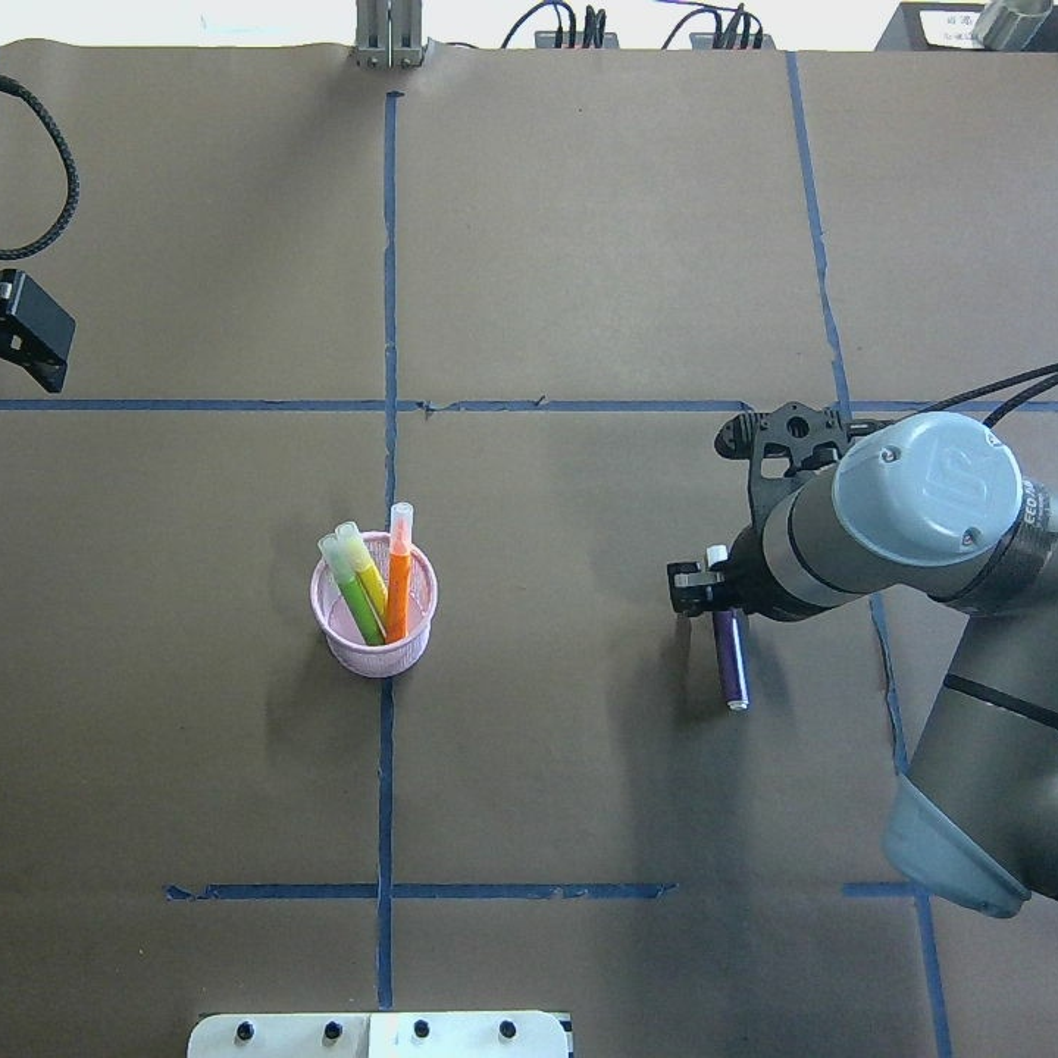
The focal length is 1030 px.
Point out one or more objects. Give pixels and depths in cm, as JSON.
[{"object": "green highlighter pen", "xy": [337, 559], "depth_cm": 74.2}, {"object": "orange highlighter pen", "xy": [398, 545], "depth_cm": 74.0}, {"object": "yellow highlighter pen", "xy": [360, 554], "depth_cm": 75.0}, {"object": "small steel cup", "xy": [1001, 24], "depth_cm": 107.5}, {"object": "pink mesh pen holder", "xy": [406, 659], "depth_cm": 80.4}, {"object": "aluminium frame post", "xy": [388, 33], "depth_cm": 99.2}]
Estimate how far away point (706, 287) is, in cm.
94.2
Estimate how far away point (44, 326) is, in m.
0.555
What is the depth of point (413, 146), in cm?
99.2
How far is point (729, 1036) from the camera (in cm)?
72.6
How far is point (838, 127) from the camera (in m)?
1.010
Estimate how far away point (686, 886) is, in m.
0.760
